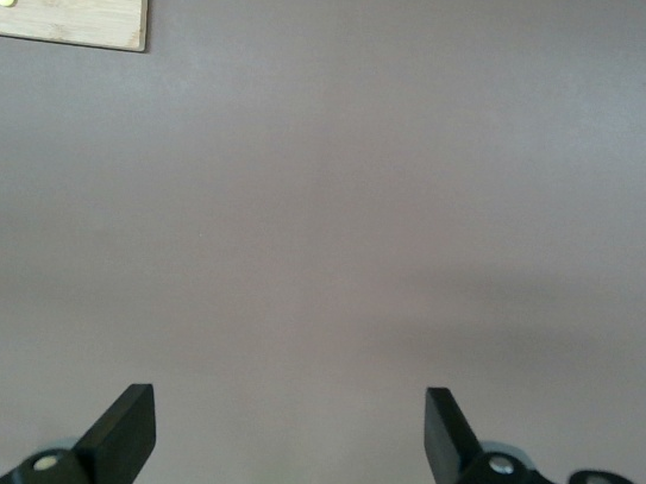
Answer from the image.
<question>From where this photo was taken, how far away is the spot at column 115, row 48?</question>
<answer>Its depth is about 550 mm.</answer>
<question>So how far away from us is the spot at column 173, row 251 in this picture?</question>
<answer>I'd say 611 mm.</answer>
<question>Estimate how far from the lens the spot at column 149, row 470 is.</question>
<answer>That's 682 mm.</answer>
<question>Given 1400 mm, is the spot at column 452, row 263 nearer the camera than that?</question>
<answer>yep</answer>
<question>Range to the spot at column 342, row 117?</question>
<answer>About 569 mm from the camera.</answer>
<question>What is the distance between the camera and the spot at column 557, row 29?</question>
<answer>It's 539 mm away.</answer>
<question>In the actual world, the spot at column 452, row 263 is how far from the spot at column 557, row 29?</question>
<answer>Roughly 311 mm.</answer>
